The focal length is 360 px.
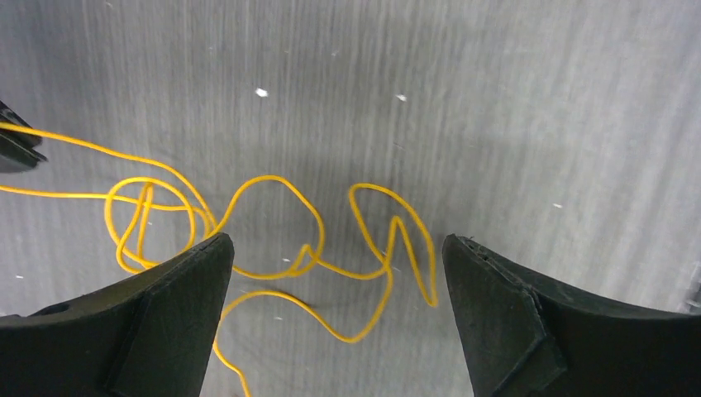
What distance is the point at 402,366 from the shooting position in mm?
181

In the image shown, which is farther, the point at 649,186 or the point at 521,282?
the point at 649,186

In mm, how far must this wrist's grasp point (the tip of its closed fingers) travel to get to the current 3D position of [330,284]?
38

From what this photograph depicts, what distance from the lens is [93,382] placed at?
65 mm

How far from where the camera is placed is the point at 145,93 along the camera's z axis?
0.564 ft

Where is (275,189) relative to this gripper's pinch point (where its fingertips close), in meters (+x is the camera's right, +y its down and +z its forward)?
(-0.032, -0.023, 0.021)

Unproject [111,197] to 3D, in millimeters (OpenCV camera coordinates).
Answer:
(-130, -1, 192)

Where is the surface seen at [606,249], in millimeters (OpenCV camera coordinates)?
(106, 21, 146)

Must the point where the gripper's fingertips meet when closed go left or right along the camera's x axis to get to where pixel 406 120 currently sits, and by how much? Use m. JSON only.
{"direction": "right", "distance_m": 0.027}

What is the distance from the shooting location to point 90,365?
6.4 cm

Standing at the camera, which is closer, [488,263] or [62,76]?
[488,263]

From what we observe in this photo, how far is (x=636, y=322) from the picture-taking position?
0.053 meters

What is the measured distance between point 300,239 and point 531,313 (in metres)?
0.113

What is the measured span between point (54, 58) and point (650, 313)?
25.1 centimetres

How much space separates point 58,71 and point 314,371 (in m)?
0.204

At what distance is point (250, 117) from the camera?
0.164 metres

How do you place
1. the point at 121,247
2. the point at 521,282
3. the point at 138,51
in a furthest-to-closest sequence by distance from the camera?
the point at 121,247 → the point at 138,51 → the point at 521,282

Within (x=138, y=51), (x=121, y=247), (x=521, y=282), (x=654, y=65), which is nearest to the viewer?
(x=521, y=282)

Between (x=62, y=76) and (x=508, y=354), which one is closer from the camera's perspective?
(x=508, y=354)

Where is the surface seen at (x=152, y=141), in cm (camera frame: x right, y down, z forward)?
(-9.9, -2.9, 17.8)

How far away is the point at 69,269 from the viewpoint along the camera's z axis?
8.35 inches

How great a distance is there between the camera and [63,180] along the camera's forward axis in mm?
196

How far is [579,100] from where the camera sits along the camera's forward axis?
135mm

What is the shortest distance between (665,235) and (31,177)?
313 mm

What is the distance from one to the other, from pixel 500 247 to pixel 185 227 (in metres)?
0.155

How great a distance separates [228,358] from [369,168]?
0.139 meters

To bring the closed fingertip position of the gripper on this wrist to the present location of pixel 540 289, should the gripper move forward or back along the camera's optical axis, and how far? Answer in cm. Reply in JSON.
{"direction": "back", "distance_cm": 6.2}
